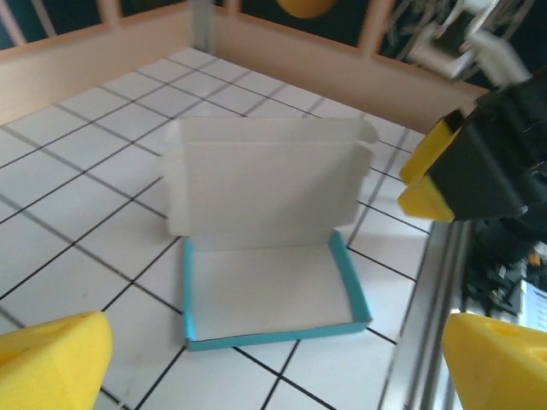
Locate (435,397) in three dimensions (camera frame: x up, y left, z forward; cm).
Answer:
(-19.6, -16.8, 34.5)

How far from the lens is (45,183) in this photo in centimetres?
49.2

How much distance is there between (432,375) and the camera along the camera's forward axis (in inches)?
14.23

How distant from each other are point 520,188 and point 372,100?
63.1 cm

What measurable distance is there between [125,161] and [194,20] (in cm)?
50.8

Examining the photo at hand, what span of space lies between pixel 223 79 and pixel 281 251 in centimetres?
50.6

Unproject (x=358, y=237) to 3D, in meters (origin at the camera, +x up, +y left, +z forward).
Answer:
(-0.045, -0.125, 0.489)

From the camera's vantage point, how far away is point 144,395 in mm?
316

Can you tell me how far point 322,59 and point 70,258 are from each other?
65.6cm

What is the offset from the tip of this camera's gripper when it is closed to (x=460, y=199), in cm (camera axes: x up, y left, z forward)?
(3.9, -11.1, 10.7)

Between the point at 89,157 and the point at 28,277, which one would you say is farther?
the point at 89,157

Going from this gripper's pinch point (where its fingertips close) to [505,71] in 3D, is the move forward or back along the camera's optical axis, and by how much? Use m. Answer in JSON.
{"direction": "forward", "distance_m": 0.135}

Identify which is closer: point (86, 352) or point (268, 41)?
point (86, 352)

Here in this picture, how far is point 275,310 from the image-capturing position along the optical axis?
0.394 m

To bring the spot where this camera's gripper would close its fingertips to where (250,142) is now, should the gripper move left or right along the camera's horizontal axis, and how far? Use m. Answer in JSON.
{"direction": "left", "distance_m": 0.024}

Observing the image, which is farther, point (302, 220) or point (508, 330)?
point (302, 220)

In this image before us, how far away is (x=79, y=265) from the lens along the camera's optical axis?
40.4cm

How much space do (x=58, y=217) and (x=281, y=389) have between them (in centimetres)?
36.0

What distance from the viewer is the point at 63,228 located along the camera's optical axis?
44.0 centimetres

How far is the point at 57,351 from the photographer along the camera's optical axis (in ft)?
0.237

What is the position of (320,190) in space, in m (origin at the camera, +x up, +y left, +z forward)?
(0.020, -0.060, 0.412)

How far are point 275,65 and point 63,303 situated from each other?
0.703 meters

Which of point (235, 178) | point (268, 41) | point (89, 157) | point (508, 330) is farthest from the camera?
point (268, 41)

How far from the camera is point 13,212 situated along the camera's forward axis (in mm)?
447

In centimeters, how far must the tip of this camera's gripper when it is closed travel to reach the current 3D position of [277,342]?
29.5

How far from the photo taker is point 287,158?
1.233ft

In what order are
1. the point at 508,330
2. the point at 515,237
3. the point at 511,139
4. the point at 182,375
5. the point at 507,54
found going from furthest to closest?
the point at 515,237
the point at 182,375
the point at 507,54
the point at 511,139
the point at 508,330
